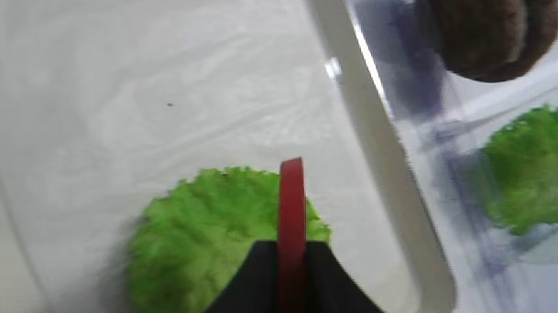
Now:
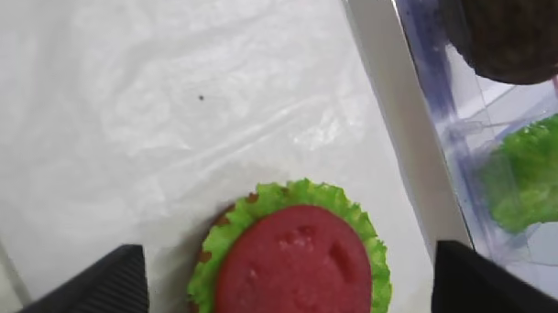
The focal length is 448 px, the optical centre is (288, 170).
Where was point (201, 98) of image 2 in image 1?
[169, 105]
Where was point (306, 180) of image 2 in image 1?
[247, 168]
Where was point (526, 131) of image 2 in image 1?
[509, 128]
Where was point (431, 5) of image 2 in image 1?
[413, 15]
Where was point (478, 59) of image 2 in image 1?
[449, 60]
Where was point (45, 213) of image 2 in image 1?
[42, 186]
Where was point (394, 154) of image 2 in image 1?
[363, 151]
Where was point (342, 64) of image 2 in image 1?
[306, 72]
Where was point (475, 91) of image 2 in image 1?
[469, 92]
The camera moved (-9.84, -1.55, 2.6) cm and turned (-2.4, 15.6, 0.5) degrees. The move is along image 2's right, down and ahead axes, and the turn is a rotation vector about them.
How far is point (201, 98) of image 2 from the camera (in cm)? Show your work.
Same point in image 1: (169, 105)
Lens distortion: small
Without the rotation = (169, 105) rotated by (2.4, -15.6, -0.5) degrees = (22, 78)
Disparity in x = 22 - 201 = -179 px
Pixels from centre = 22 - 288 = -266 px
Depth = (focal length * move right - pixels from centre * move ahead) / disparity = (448 * (-9.84) - (-266) * 2.6) / (-179) = (-4408.32 - (-691.6)) / (-179) = -3716.72 / (-179) = 20.8 cm
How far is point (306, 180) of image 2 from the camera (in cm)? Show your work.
Same point in image 1: (247, 168)
Lens distortion: small
Without the rotation = (247, 168) rotated by (2.4, -15.6, -0.5) degrees = (117, 149)
Disparity in x = 117 - 306 = -189 px
Pixels from centre = 117 - 288 = -171 px
Depth = (focal length * move right - pixels from centre * move ahead) / disparity = (448 * (-9.84) - (-171) * 2.6) / (-189) = (-4408.32 - (-444.6)) / (-189) = -3963.72 / (-189) = 21.0 cm
